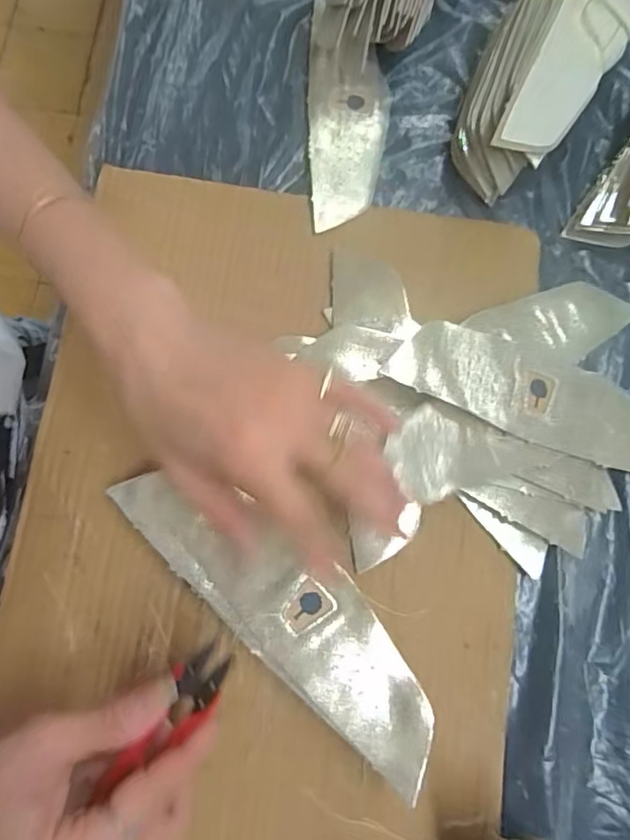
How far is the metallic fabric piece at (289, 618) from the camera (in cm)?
29.6
